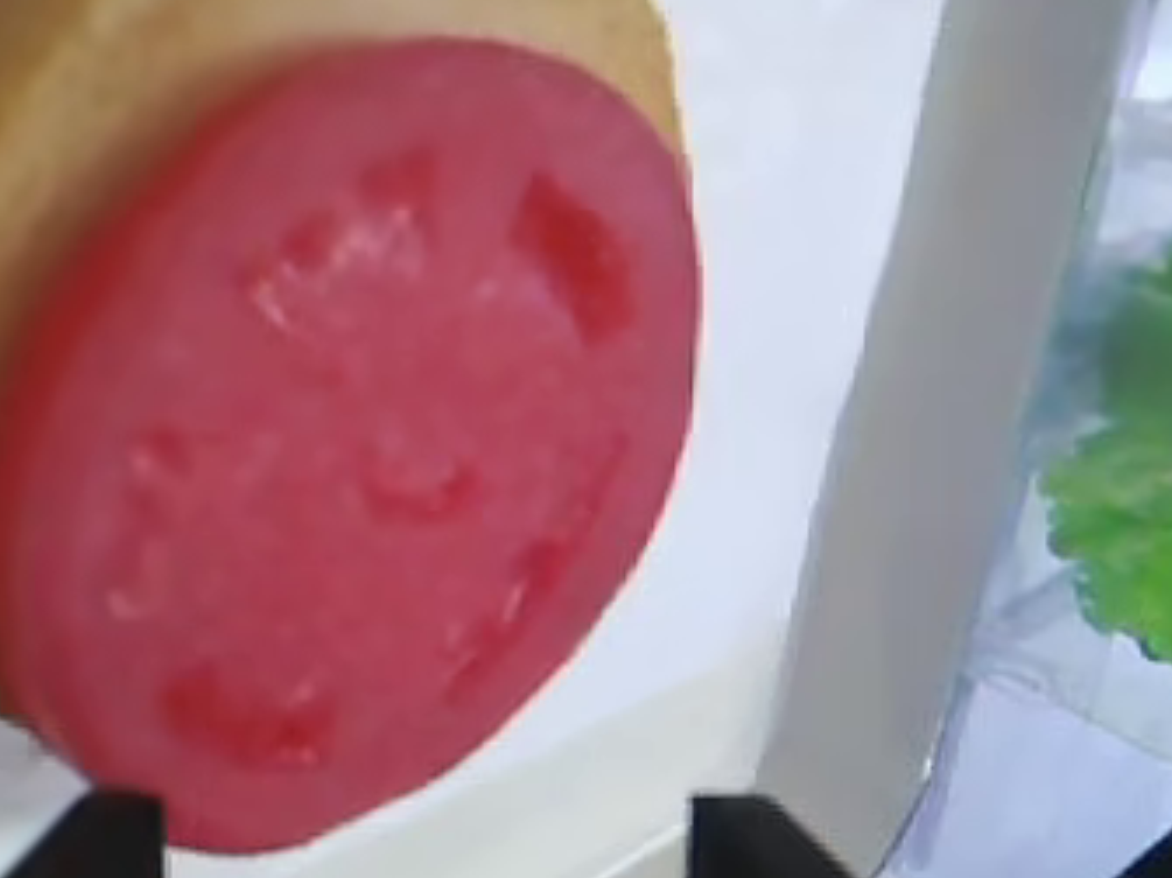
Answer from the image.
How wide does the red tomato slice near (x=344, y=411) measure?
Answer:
8.1cm
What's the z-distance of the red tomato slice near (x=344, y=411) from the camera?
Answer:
15.7cm
